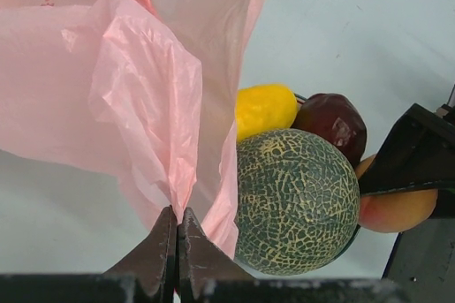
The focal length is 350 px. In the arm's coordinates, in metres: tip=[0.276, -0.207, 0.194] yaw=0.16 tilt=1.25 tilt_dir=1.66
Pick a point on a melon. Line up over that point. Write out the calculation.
Melon: at (297, 218)
Going straight down, the gripper lands at: (177, 216)
Offset right in the image ≈ 0.096 m
Offset up in the image ≈ 0.019 m
Image right, in the arm's axes = (cos(yaw), sin(yaw)) = (cos(0.16), sin(0.16)) = (0.987, 0.159)
Image up, in the arm's axes = (-sin(yaw), cos(yaw)) = (-0.159, 0.987)
Move = offset right × image right + offset up × image up = 0.096 × (0.987, 0.159) + 0.019 × (-0.159, 0.987) = (0.092, 0.034) m
Target = tip + move = (0.276, -0.207) + (0.092, 0.034) = (0.368, -0.173) m
Length of the move = √(0.092² + 0.034²) = 0.098 m
Lined up before moving (within 0.02 m)? 0.098 ≥ 0.02, so no
